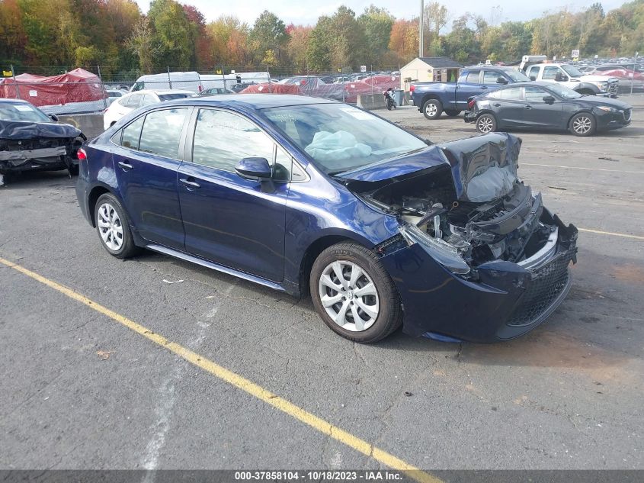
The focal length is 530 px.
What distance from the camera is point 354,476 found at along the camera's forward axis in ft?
8.50

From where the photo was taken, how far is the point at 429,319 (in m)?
3.43

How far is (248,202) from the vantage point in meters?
4.13

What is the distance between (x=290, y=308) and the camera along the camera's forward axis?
443 cm

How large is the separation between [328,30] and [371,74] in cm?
3461

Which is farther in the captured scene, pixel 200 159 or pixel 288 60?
pixel 288 60

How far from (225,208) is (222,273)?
1100mm

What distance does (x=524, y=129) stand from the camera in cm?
1617

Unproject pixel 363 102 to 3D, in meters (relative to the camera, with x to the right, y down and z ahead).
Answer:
(2.32, -7.69, 29.36)

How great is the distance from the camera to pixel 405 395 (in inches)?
126

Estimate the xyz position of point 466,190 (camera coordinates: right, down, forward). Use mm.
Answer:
(1072, -378, 3920)

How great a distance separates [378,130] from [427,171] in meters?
1.23

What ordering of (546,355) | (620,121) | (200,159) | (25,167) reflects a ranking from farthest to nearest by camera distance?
1. (620,121)
2. (25,167)
3. (200,159)
4. (546,355)

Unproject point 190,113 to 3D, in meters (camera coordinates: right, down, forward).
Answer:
(-1.18, -1.15, 4.75)

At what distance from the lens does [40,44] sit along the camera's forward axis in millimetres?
49375

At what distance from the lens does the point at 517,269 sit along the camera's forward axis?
3330 mm

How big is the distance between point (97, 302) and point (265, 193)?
1.88 metres

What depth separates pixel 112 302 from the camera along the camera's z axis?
4645 mm

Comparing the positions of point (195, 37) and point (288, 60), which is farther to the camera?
point (288, 60)

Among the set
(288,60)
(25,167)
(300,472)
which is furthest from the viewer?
(288,60)

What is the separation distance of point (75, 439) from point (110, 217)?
313 cm

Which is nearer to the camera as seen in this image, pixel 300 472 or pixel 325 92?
pixel 300 472

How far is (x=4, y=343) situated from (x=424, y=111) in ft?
64.9
